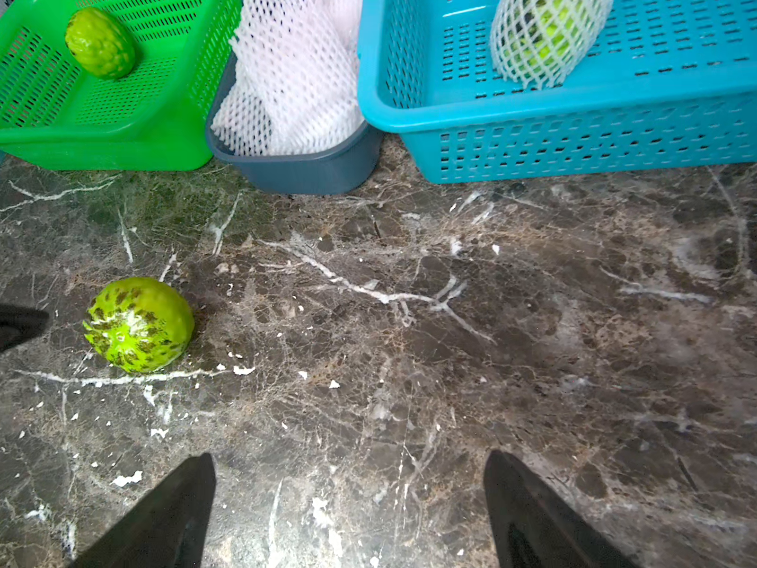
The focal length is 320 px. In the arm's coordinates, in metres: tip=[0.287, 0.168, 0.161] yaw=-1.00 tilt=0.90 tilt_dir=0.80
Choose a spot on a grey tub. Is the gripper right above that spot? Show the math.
Grey tub: at (311, 171)
Spot straight below the gripper: (401, 453)
Offset right in the image ≈ -0.056 m
Offset up in the image ≈ 0.200 m
Image right, in the arm's axes = (cos(yaw), sin(yaw)) = (cos(-1.00), sin(-1.00)) = (0.540, -0.841)
Image up, in the arm's axes = (-sin(yaw), cos(yaw)) = (0.841, 0.540)
Move = offset right × image right + offset up × image up = -0.056 × (0.540, -0.841) + 0.200 × (0.841, 0.540) = (0.138, 0.155) m
Goal = tip + move = (0.287, 0.168) + (0.138, 0.155) = (0.425, 0.323) m
Distance to move = √(0.138² + 0.155²) = 0.208 m
Lined up (within 0.02 m)? 0.208 ≥ 0.02, so no
